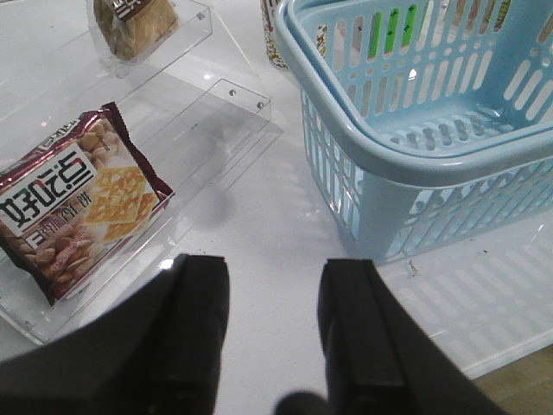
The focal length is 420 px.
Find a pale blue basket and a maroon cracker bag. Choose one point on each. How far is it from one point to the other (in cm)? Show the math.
Pale blue basket: at (427, 97), depth ≈ 50.6 cm
Maroon cracker bag: at (85, 192), depth ≈ 36.5 cm
Offset across the image ≈ 36.0 cm
Depth offset = 50.6 - 36.5 = 14.1 cm
Straight-line distance = √(offset across the image² + depth offset²) = √(36.0² + 14.1²) = 38.7 cm
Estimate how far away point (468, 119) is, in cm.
52.3
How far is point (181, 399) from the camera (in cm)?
7.3
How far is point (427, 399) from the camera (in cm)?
6.5
